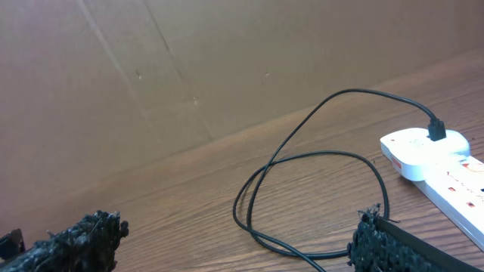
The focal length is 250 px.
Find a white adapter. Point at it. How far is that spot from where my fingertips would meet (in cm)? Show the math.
Where the fingertips would meet: at (239, 225), depth ≈ 9.5 cm
White adapter: at (435, 163), depth ≈ 25.6 cm
Forward = object depth − fingertip depth = 25.6 − 9.5 = 16.1 cm
Right of the fingertips ≈ 20.6 cm
Down from the fingertips ≈ -0.5 cm
Straight-line distance = √(forward² + right² + down²) = √(16.1² + 20.6² + (-0.5)²) = 26.1 cm
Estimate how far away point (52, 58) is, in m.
0.593
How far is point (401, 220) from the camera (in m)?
0.265
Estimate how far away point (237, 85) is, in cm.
59.9
